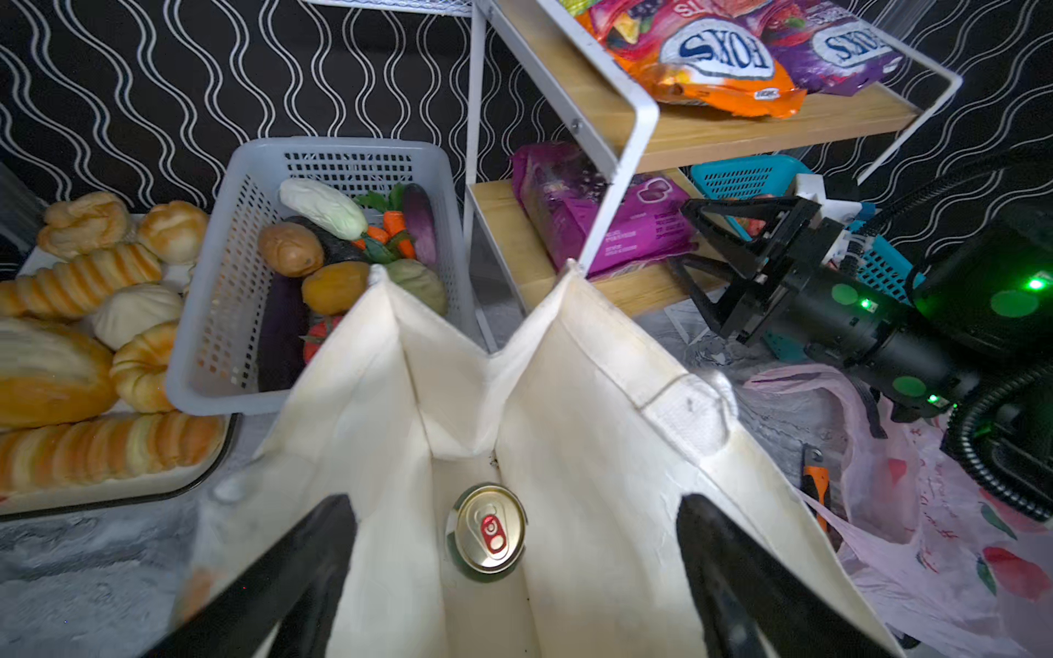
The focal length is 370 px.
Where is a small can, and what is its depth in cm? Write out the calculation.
Location: (488, 517)
Edge pixels: (446, 526), (523, 538)
Size in the image = √((523 - 446)² + (538 - 526)²) = 78 px
Real size ≈ 6.0 cm
Depth = focal length · real size / size in the image = 370 · 6.0 / 78 = 28.5 cm
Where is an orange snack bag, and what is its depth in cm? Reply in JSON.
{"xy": [689, 49], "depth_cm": 19.8}
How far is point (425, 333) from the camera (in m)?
0.175
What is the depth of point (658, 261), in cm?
38.8
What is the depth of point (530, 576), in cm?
35.8
